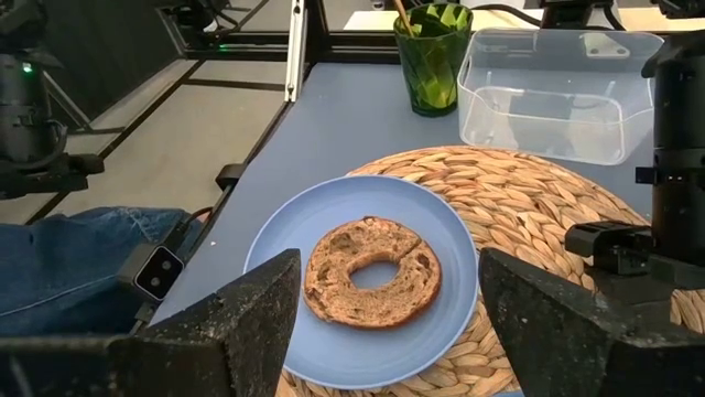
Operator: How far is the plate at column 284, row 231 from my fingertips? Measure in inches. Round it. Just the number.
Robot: 10
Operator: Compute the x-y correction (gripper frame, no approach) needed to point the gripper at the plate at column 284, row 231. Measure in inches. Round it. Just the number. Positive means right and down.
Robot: (-3, 4)
